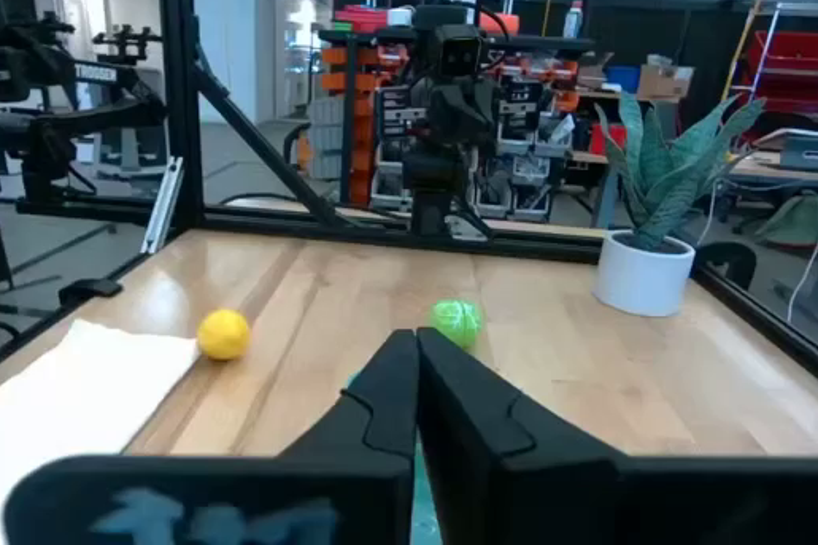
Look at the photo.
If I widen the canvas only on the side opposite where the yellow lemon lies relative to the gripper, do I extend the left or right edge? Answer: right
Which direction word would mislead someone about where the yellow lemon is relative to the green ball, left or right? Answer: right
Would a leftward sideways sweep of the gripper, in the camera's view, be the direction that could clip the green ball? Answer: no
